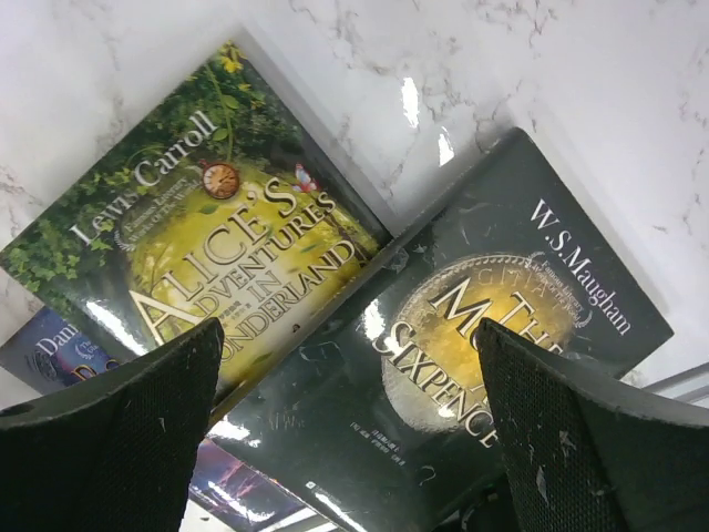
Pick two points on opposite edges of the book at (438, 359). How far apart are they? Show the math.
True span ≈ 21.0 cm
Endpoints: (285, 487), (596, 229)
Span in the image = √((596 - 285)² + (487 - 229)²) = 404 px
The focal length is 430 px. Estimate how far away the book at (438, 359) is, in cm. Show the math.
Distance = focal length · true span / span in the image = 430 · 21.0 / 404 = 22.4 cm
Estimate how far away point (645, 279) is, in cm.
23.8
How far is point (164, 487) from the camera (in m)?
0.10
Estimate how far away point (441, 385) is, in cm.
22.5
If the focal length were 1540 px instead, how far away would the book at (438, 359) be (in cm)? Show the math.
Distance = focal length · true span / span in the image = 1540 · 21.0 / 404 = 80.0 cm
